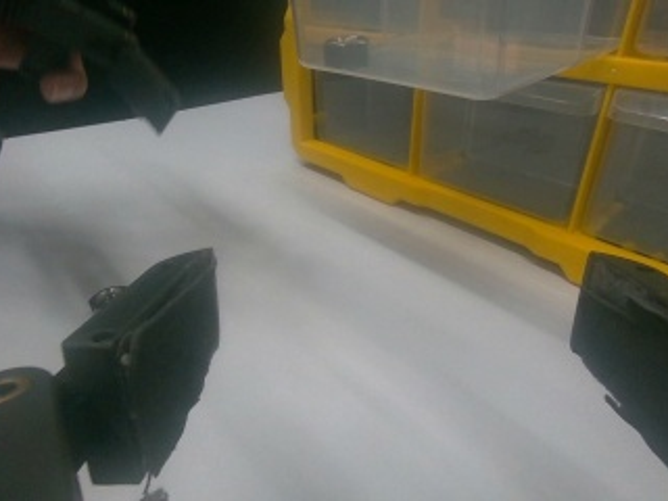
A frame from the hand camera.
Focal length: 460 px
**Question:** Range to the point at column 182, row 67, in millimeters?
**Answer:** It's roughly 593 mm from the lens.

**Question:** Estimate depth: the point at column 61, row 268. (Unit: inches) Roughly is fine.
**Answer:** The camera is 12 in from the point at column 61, row 268.

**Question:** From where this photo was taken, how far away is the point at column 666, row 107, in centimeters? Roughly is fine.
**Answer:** Approximately 20 cm.

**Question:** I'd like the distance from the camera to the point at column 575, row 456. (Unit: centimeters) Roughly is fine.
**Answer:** Estimated at 16 cm.

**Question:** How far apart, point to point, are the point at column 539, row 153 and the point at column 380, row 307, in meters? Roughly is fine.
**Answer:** I'd say 0.13 m.

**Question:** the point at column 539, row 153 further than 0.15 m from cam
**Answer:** yes

